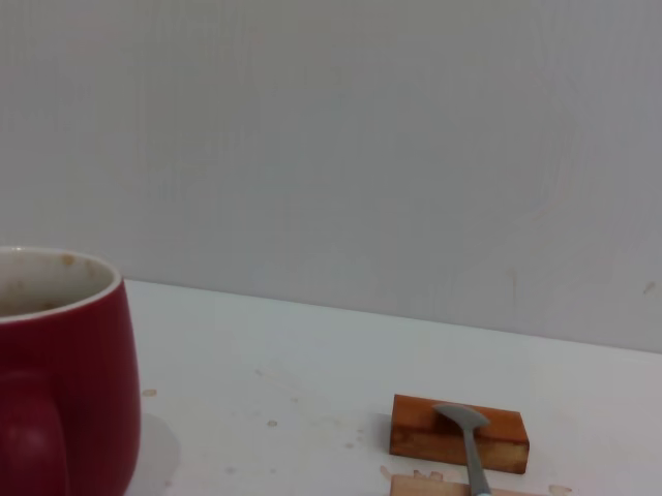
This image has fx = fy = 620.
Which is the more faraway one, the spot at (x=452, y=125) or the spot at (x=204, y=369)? the spot at (x=452, y=125)
